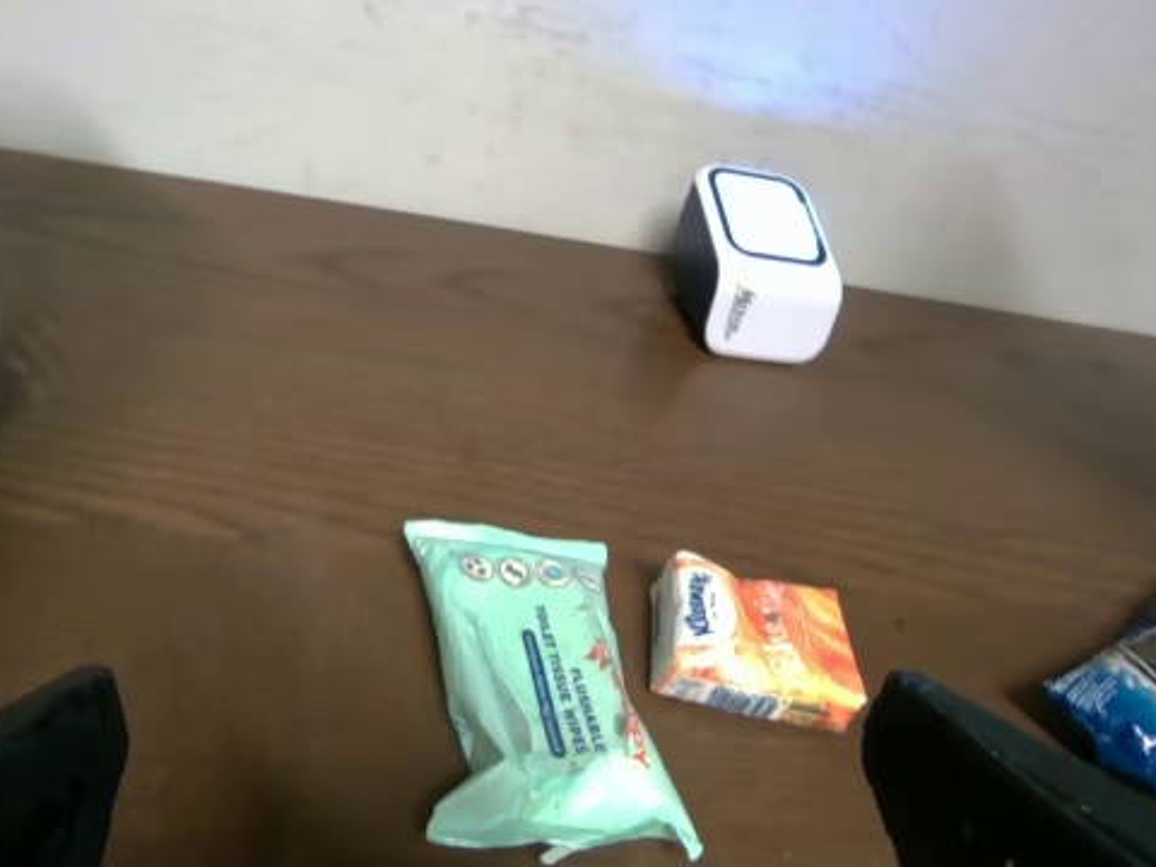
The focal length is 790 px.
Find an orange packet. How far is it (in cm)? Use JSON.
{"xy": [752, 639], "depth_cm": 28.9}
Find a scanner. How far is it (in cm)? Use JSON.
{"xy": [759, 266], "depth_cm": 48.7}
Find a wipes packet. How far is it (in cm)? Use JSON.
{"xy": [543, 699], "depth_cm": 25.4}
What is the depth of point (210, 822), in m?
0.231
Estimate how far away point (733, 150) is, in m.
0.592
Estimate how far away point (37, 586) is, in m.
0.282
